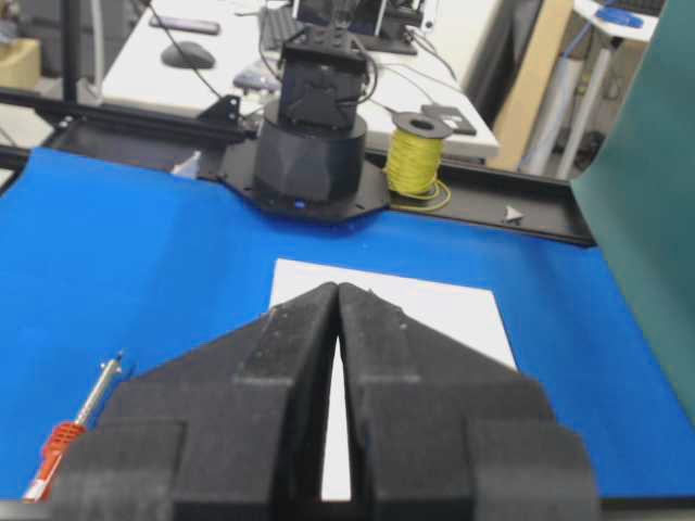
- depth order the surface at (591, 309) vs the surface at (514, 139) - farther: the surface at (514, 139)
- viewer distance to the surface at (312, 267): 0.665 m
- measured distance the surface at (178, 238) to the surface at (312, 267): 0.133 m
